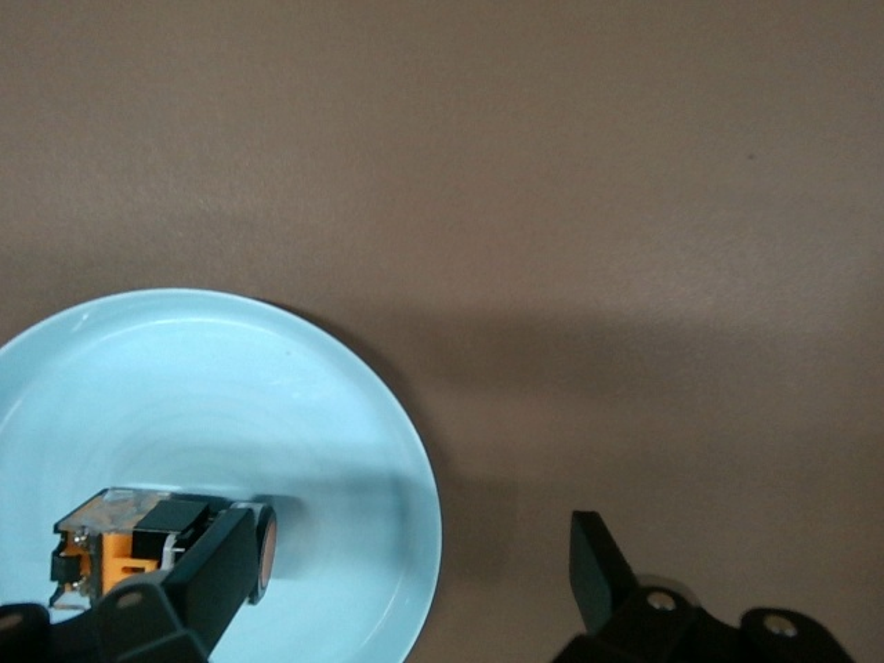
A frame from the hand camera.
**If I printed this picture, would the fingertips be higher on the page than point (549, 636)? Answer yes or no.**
Yes.

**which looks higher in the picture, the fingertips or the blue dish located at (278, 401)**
The blue dish located at (278, 401) is higher in the picture.

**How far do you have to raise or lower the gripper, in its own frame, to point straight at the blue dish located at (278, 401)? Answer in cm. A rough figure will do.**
Go 3 centimeters up.

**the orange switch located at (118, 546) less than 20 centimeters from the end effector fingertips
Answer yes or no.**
Yes

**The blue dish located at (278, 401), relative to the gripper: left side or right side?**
left

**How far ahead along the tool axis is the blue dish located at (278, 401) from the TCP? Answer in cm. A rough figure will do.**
That'd be 5 centimeters.

